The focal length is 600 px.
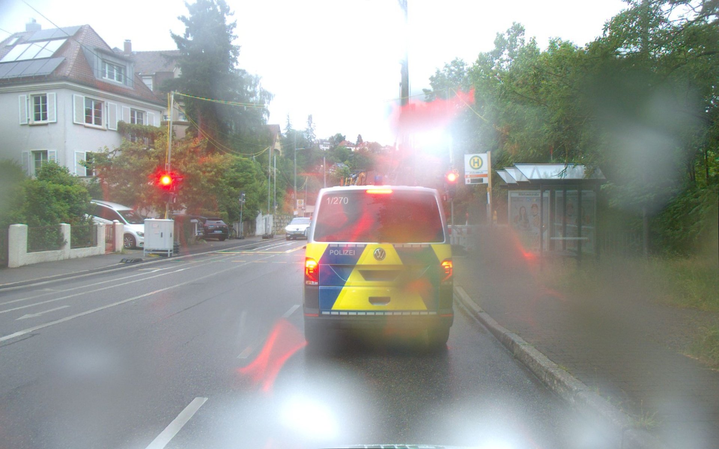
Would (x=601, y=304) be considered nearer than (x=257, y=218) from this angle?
Yes

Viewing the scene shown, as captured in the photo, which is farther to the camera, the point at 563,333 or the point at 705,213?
the point at 705,213

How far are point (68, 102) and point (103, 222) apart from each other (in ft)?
35.4

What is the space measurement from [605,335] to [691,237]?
42.6ft

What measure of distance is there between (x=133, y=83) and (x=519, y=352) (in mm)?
37503

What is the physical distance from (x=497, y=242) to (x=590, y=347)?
16.4m

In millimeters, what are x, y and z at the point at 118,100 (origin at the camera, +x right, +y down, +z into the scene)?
(-15311, -7103, 37487)

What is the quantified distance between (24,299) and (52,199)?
9418mm

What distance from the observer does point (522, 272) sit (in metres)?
16.0

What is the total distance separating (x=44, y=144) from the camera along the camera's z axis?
3402 cm

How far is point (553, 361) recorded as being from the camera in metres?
6.12

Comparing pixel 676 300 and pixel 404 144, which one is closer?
pixel 676 300

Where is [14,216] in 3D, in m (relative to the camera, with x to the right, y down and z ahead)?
(-9.95, -0.13, 17.14)

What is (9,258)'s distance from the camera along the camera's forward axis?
17098 mm

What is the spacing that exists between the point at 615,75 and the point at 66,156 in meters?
29.4

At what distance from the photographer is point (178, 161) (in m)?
28.3

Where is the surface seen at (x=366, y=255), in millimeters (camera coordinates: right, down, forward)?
(14, 380, 6990)

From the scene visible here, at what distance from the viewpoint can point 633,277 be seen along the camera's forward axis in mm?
12330

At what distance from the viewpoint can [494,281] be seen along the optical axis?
1414cm

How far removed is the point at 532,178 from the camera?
14.7 meters

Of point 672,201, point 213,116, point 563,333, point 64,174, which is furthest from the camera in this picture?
point 213,116

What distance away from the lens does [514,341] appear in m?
7.46

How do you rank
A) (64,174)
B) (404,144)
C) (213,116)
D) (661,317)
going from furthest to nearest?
(404,144), (213,116), (64,174), (661,317)
